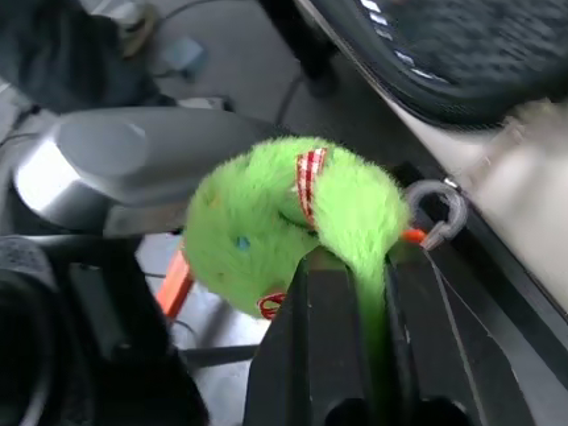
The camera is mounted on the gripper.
Q1. Estimate how far the point at (x=401, y=362) lies from the point at (x=401, y=302) in the physical scene. [meters] Round it. Answer in JSON.
A1. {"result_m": 0.01}

Q2. What depth does the camera see the point at (x=482, y=41) at, in meters? Round it. Answer in JSON.
A2. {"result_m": 0.14}

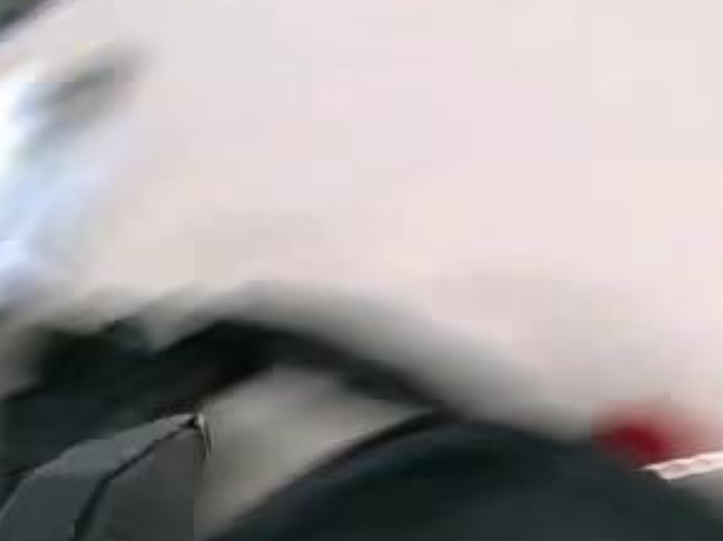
Q3. Estimate how far the point at (x=152, y=497) lies from the point at (x=607, y=433) in the physical scene. [meters] Round it. Answer in JSON.
A3. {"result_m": 0.19}

Q4. What depth does the camera see the point at (x=155, y=480) at, in meters? Round it. Answer in JSON.
A4. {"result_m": 0.09}

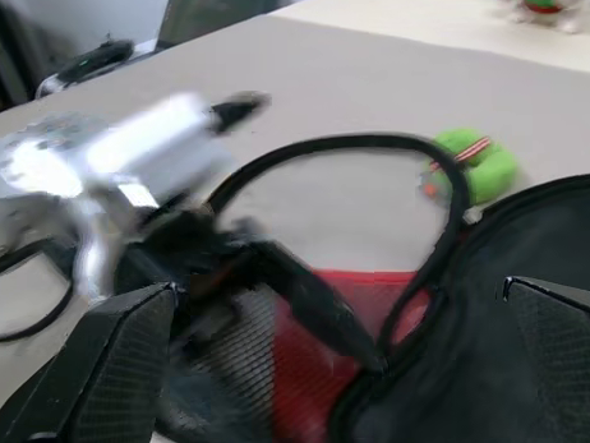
Q5. Estimate how far the point at (x=280, y=437) lies from the point at (x=3, y=356) in the physical scene. [meters] Round it. Answer in JSON.
A5. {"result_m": 0.18}

Q6. What depth does the camera see the point at (x=378, y=271) at, in meters? Round it. Answer in JSON.
A6. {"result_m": 0.29}

